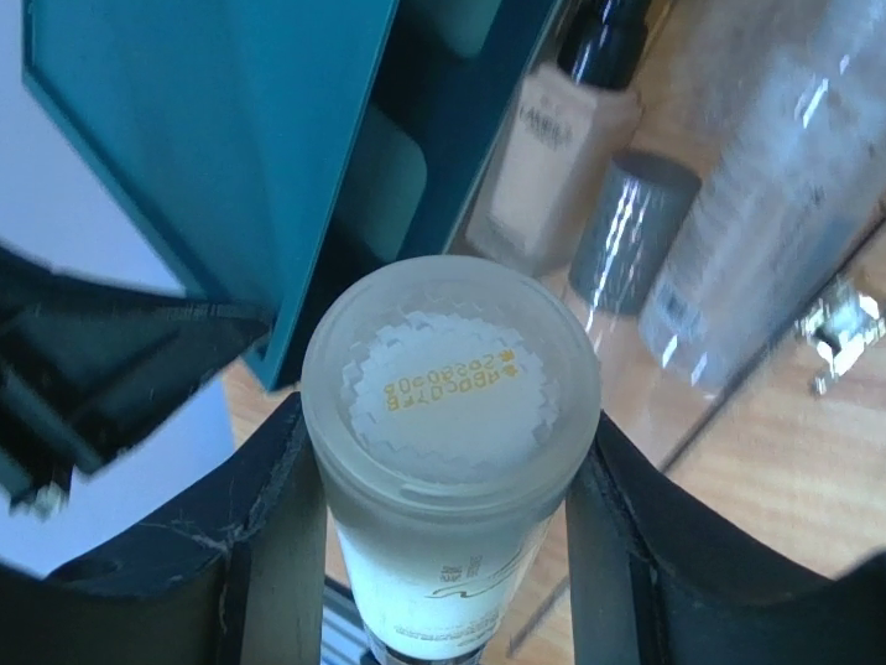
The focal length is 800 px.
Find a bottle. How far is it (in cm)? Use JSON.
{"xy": [577, 107], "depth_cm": 24.4}
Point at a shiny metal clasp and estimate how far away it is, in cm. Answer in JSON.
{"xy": [851, 315], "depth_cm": 19.9}
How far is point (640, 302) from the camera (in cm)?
25.9
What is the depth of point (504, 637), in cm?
53.6
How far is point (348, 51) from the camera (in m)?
0.241
